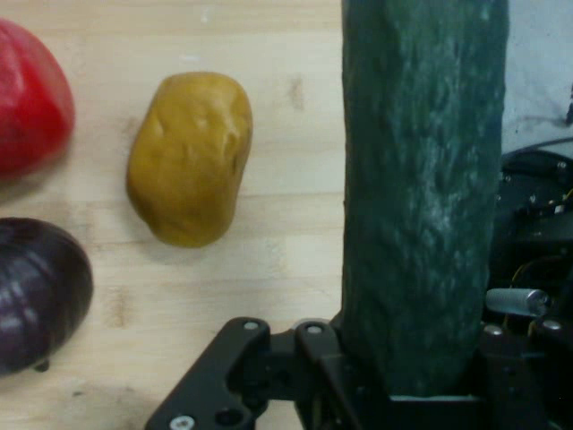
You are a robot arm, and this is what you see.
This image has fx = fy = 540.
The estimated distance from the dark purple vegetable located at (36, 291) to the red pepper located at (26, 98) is 9.2 centimetres.
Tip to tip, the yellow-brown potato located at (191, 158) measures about 9.1 centimetres.
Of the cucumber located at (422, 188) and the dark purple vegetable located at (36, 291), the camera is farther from the dark purple vegetable.
